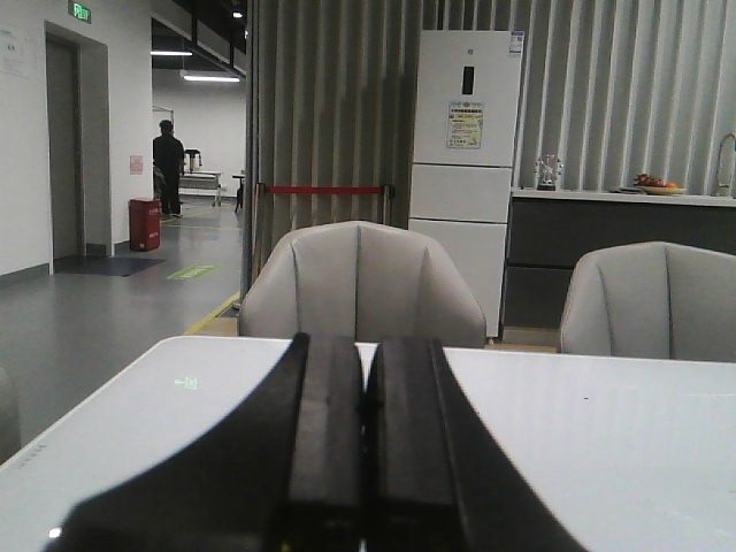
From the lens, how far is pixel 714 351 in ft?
3.508

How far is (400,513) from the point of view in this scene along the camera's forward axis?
7.1 cm

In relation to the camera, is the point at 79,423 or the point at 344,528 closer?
the point at 344,528

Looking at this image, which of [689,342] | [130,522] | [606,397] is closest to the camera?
[130,522]

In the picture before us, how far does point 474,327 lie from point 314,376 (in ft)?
3.432

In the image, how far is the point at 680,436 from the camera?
65.1 cm

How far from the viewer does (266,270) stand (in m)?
1.171

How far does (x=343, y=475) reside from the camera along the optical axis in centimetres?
7.6

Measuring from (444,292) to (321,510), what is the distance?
1.104m

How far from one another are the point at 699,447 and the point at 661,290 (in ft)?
1.842

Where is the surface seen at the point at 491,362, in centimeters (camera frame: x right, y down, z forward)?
(19.1, 17.5, 87.9)

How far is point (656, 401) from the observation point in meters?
0.751

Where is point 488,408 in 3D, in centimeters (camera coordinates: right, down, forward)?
(14.9, 19.8, 70.7)

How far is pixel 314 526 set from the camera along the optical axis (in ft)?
0.231

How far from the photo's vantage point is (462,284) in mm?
1171

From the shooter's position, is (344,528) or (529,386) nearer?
(344,528)

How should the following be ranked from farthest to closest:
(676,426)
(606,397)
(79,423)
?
(606,397) > (676,426) > (79,423)

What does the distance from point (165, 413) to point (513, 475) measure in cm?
65.9

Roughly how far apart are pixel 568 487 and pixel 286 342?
0.526m

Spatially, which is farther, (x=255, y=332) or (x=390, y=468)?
(x=255, y=332)

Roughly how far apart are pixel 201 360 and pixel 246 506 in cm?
82.0

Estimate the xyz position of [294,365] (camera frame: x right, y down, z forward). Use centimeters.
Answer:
(-1.3, 2.1, 10.3)

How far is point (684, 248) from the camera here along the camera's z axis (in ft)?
3.769
